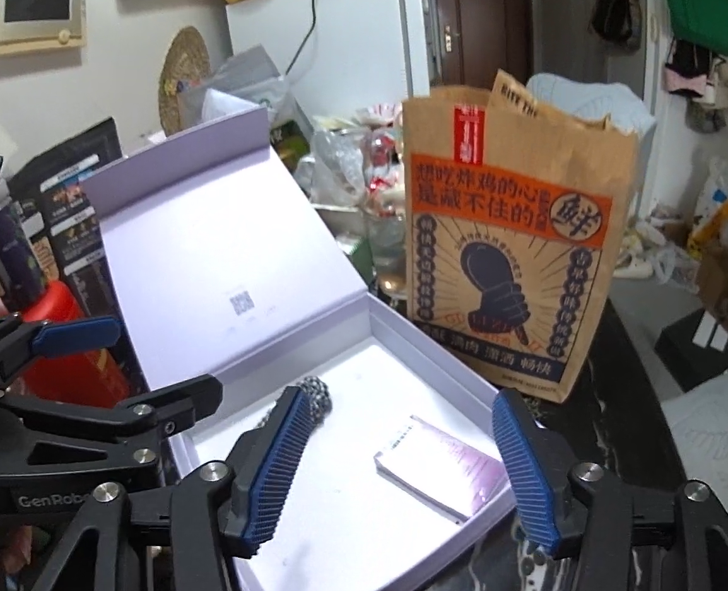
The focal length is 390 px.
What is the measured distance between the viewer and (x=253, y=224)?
380 millimetres

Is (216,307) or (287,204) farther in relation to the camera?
(287,204)

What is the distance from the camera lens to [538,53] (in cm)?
284.3

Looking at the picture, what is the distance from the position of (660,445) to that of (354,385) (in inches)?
11.17

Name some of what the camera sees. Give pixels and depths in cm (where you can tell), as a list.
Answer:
- box (429, 347): 31.5 cm
- purple carton (441, 470): 25.7 cm
- hair tie (318, 400)

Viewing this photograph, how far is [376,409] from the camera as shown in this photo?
328 millimetres

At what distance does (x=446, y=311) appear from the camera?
1.033 feet

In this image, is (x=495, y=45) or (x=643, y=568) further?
(x=495, y=45)

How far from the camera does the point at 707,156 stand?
4.224ft

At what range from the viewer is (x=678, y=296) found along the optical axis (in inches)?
51.65

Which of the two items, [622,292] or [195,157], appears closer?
[195,157]

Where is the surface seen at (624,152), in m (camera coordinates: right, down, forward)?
(0.144, -0.081, 0.171)

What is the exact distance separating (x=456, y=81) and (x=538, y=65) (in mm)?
818

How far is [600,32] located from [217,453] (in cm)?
229.7

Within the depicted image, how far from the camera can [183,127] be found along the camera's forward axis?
1.914 feet

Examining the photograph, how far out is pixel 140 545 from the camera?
2.68 inches

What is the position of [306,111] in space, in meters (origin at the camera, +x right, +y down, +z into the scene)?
(-0.162, -0.485, 0.945)

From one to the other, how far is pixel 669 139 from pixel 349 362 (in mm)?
1934
